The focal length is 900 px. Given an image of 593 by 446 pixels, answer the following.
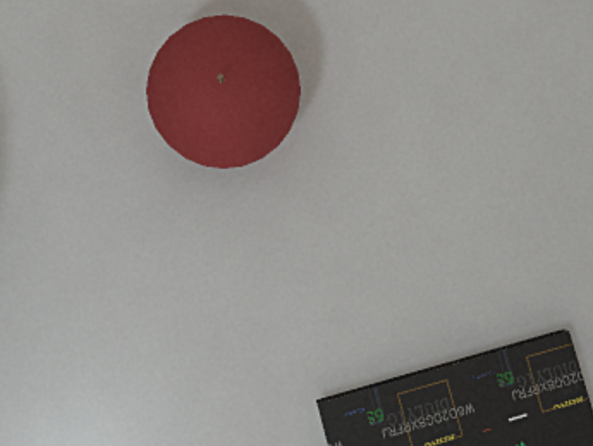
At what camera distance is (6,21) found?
0.449m

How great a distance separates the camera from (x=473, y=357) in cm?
45.7

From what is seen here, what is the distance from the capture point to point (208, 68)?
38.7cm

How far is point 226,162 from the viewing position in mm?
409

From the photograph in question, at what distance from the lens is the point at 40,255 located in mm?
449

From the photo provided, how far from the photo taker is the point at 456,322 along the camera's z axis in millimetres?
458

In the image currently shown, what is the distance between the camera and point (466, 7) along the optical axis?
0.459 meters

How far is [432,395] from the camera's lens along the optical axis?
44.8 centimetres
